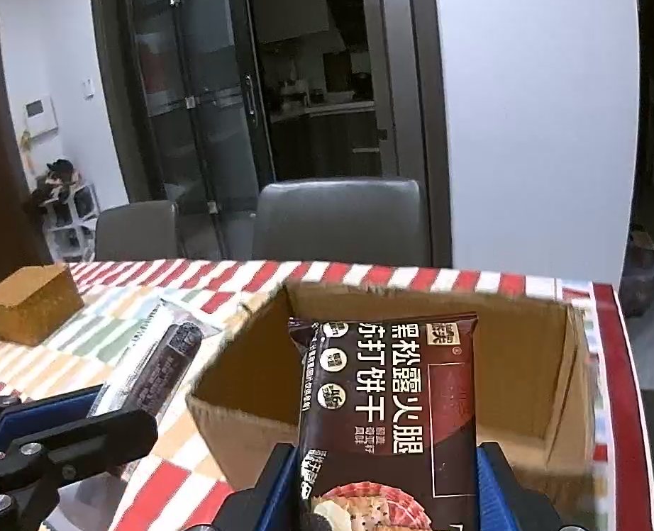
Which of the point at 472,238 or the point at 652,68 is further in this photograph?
the point at 652,68

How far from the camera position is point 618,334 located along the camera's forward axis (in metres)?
0.446

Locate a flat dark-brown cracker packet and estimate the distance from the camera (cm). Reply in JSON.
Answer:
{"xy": [387, 485], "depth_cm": 9.9}

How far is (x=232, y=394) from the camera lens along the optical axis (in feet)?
0.959

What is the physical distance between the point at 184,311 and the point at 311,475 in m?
0.082

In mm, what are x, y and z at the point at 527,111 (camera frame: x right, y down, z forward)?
(571, -479, 1150)

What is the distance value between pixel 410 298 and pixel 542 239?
1.173 metres

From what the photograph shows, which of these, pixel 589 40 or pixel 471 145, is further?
pixel 471 145

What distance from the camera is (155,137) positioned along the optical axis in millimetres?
1975

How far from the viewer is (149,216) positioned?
3.315ft

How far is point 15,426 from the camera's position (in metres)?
0.116

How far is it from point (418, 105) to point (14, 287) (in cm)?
127.3

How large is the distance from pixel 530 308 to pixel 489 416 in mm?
114

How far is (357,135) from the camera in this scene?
3.526 meters

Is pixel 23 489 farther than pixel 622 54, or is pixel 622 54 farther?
pixel 622 54

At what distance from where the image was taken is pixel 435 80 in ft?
4.054

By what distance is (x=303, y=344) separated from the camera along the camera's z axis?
0.135 meters

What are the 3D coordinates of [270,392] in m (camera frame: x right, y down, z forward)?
(-0.047, 0.100, 0.339)
